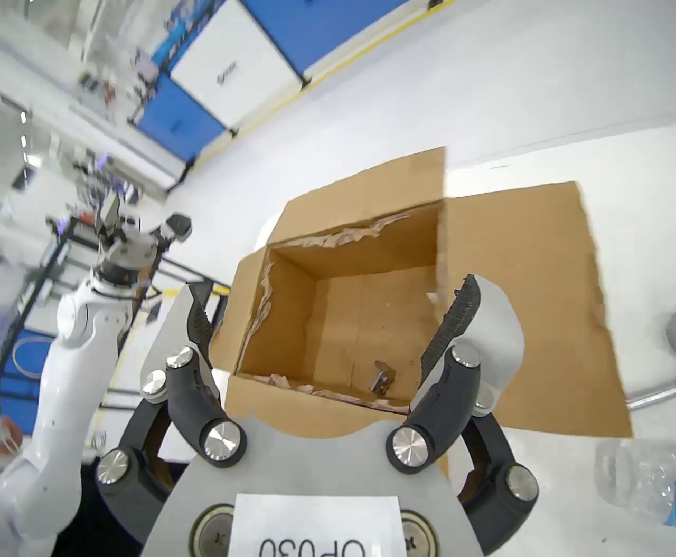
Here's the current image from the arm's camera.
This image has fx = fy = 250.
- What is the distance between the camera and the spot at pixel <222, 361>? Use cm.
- Approximately 44.7cm
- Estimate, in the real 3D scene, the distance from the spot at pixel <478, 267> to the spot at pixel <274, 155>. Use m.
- Approximately 2.660m
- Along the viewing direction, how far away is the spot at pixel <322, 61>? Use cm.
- Approximately 258.6cm
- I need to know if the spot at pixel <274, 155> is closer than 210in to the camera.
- Yep
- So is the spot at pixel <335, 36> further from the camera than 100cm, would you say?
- Yep
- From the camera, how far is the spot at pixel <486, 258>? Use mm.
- Approximately 249mm
